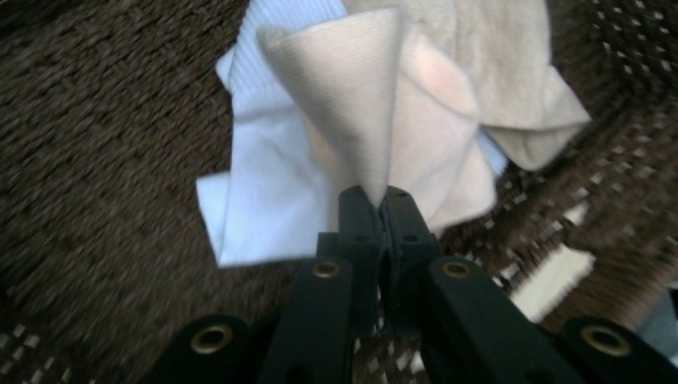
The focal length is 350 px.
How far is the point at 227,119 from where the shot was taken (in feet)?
0.613

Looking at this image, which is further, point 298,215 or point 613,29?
point 613,29

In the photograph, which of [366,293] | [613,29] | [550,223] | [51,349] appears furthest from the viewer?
[613,29]

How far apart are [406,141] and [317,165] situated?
6.0cm

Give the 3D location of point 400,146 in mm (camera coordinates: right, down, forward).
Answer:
(26, -19, 146)

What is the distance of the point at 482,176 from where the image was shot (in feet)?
0.563

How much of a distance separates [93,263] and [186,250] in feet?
0.144

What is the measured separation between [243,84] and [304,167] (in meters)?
0.052

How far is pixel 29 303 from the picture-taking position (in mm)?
166

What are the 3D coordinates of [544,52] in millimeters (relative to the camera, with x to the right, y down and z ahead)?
(116, -79, 195)

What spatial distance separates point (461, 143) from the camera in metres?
0.157

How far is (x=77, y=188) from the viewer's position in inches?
6.70

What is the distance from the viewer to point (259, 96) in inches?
6.75

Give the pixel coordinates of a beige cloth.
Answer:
(376, 112)

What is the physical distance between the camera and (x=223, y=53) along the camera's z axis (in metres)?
0.184

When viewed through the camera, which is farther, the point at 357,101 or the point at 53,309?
the point at 53,309

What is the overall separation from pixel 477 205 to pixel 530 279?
49mm

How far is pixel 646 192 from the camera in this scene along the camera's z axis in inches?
6.76
